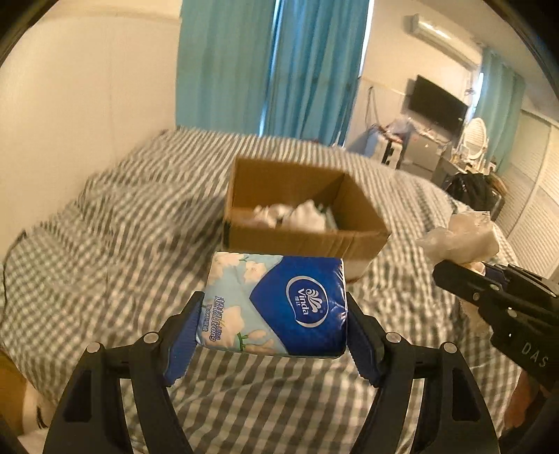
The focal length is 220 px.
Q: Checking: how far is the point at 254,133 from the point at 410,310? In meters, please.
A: Close to 2.103 m.
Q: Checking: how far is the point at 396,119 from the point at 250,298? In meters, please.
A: Close to 2.439 m.
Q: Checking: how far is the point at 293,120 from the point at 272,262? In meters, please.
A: Close to 2.413 m.
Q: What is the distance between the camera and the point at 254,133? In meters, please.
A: Its depth is about 1.974 m.
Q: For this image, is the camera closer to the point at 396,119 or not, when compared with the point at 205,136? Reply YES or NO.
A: NO
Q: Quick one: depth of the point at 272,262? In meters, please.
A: Depth: 0.106 m.
